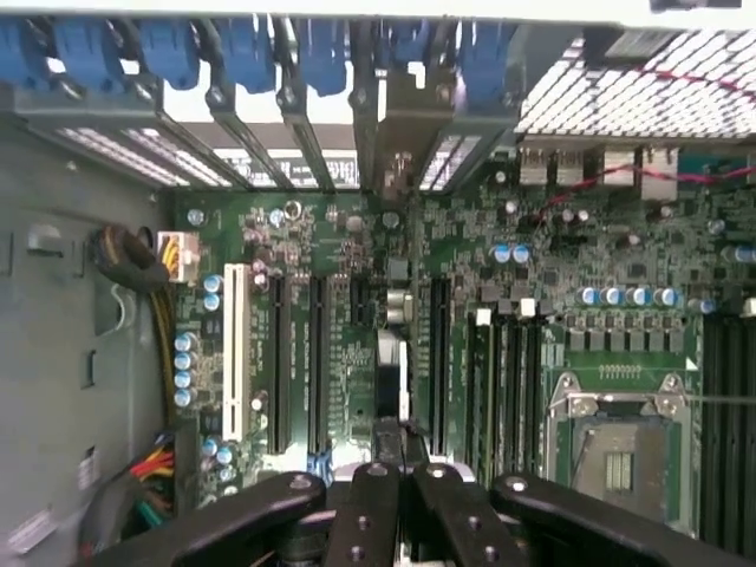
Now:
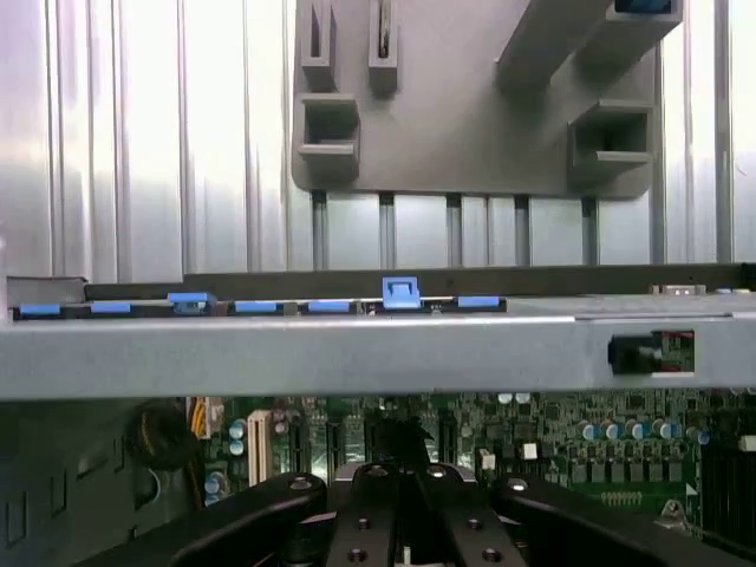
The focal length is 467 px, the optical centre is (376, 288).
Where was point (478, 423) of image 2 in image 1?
[473, 287]
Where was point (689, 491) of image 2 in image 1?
[689, 366]
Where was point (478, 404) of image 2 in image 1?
[473, 266]
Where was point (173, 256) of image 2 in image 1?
hidden
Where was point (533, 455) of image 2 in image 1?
[530, 312]
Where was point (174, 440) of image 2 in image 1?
[142, 262]
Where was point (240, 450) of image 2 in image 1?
[215, 306]
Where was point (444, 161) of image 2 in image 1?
hidden
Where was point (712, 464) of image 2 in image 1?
[715, 332]
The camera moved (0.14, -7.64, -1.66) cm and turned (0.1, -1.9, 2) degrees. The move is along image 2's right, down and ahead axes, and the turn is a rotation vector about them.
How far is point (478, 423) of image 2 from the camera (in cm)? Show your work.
In image 1: (473, 287)
Lens distortion: small
Corrected for the turn = (473, 287) rotated by (-0.1, 1.9, -2) degrees = (489, 284)
Disparity in y = 284 - 423 = -139 px
Pixels from centre = 284 - 288 = -4 px
Depth = (focal length * move down - pixels from centre * move ahead) / disparity = (467 * (-7.64) - (-4) * (-1.66)) / (-139) = (-3567.88 - 6.64) / (-139) = -3574.52 / (-139) = 25.7 cm
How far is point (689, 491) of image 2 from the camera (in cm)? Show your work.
In image 1: (689, 366)
Lens distortion: small
Corrected for the turn = (689, 366) rotated by (-0.1, 1.9, -2) degrees = (715, 357)
Disparity in y = 357 - 491 = -134 px
Pixels from centre = 357 - 288 = 69 px
Depth = (focal length * move down - pixels from centre * move ahead) / disparity = (467 * (-7.64) - 69 * (-1.66)) / (-134) = (-3567.88 - (-114.54)) / (-134) = -3453.34 / (-134) = 25.8 cm
